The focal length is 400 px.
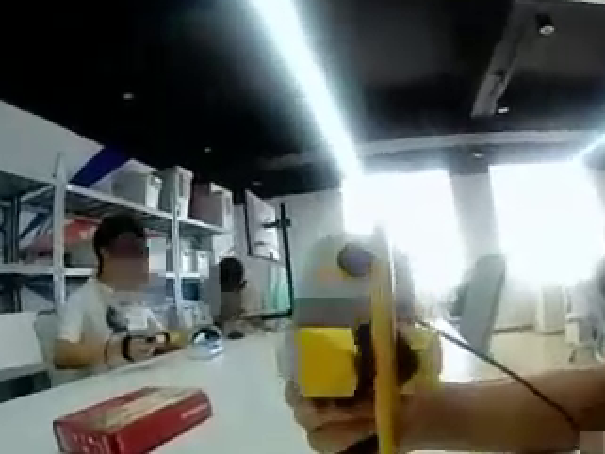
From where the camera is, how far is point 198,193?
4355 millimetres

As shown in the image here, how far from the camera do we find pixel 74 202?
2.650 meters

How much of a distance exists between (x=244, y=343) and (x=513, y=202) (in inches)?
159.78

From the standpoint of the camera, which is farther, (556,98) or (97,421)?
(556,98)

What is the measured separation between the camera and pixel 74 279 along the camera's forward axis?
2.493 m

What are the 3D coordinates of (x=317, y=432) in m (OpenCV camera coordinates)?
(0.005, 0.137, 0.246)

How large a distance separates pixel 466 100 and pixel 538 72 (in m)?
0.860

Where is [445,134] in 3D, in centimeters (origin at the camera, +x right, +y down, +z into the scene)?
(162.1, -112.7, 440.8)

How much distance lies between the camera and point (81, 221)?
2.922 metres

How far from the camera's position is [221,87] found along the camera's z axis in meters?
3.305

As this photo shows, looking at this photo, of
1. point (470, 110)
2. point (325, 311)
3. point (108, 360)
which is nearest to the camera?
point (325, 311)

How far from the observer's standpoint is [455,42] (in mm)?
2863

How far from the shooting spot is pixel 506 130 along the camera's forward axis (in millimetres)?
4197

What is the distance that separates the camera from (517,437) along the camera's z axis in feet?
0.905

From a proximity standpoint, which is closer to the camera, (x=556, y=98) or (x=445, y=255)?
(x=556, y=98)

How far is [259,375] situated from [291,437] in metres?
0.497

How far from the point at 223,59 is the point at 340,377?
3163 millimetres
